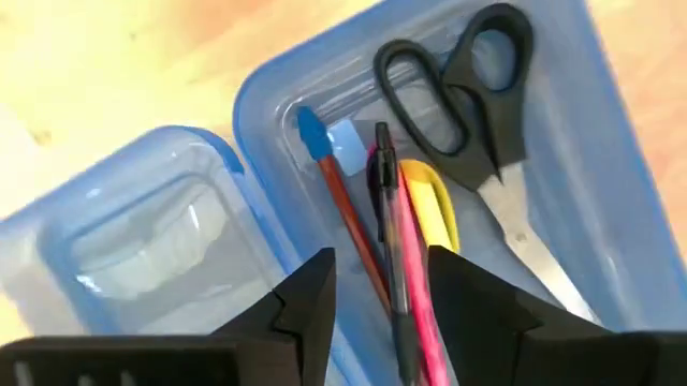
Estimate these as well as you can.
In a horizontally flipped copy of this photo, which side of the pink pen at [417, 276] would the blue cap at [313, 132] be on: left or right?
right
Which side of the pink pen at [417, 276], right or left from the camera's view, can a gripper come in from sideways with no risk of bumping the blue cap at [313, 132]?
right
